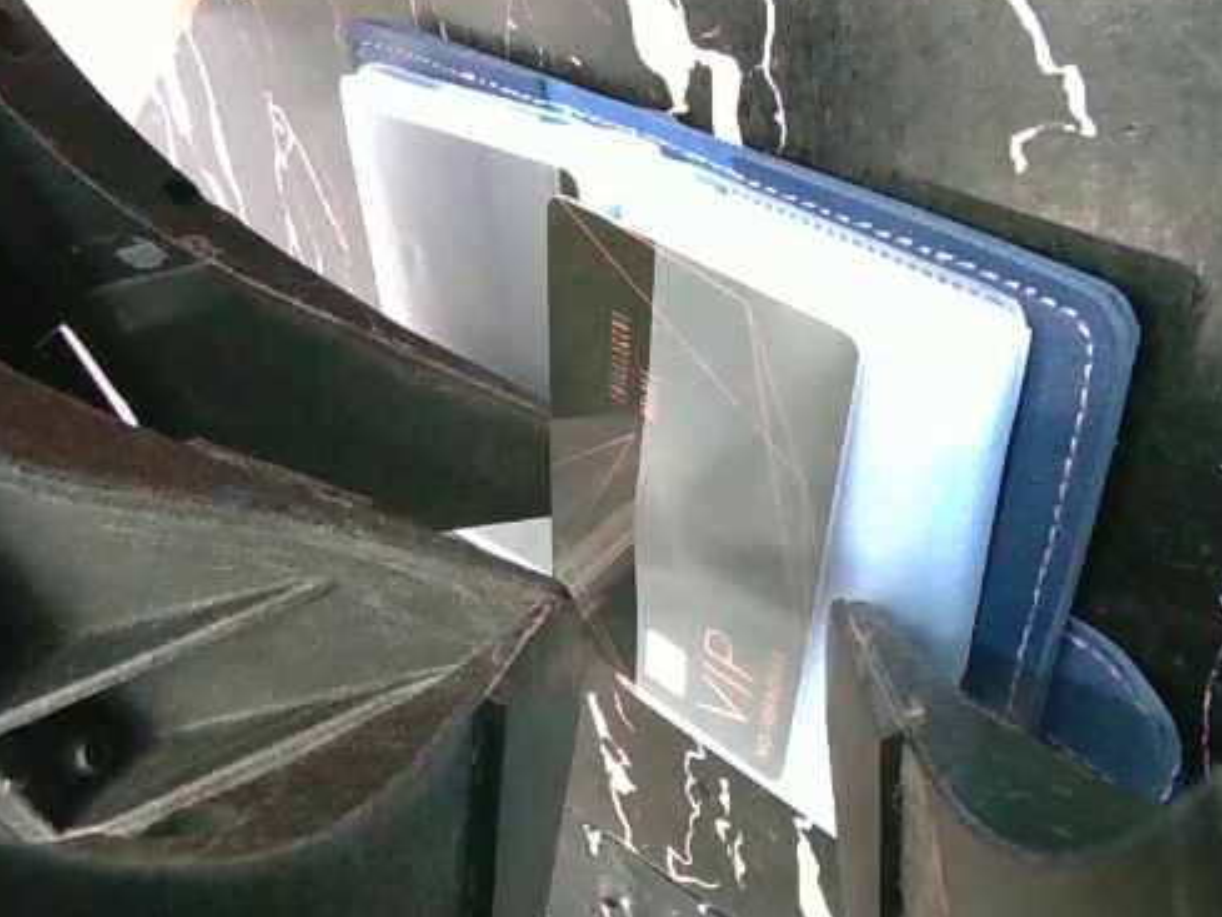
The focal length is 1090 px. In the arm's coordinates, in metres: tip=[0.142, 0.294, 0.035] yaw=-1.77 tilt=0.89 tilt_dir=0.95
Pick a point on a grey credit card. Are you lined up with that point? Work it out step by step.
Grey credit card: pixel (703, 378)
Going straight down, the gripper lands at: (766, 586)
Gap right in the image ≈ -0.012 m
Gap up in the image ≈ 0.029 m
Image right, in the arm's axes = (cos(yaw), sin(yaw)) = (cos(-1.77), sin(-1.77)) = (-0.198, -0.980)
Image up, in the arm's axes = (-sin(yaw), cos(yaw)) = (0.980, -0.198)
Move = gap right · image right + gap up · image up = -0.012 · (-0.198, -0.980) + 0.029 · (0.980, -0.198) = (0.031, 0.006) m
Target = tip + move = (0.142, 0.294) + (0.031, 0.006) = (0.173, 0.300) m
Length of the move = √(0.031² + 0.006²) = 0.032 m
Lined up (within 0.02 m)? 0.032 ≥ 0.02, so no
